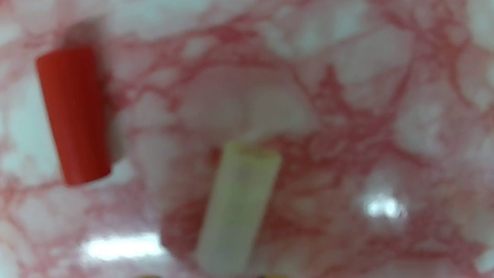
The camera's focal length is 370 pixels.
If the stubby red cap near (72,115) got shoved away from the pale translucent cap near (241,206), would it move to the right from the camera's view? no
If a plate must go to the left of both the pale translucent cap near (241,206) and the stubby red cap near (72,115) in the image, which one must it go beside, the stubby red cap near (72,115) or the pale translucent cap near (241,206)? the stubby red cap
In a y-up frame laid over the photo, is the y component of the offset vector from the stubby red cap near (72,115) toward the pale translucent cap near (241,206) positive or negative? negative
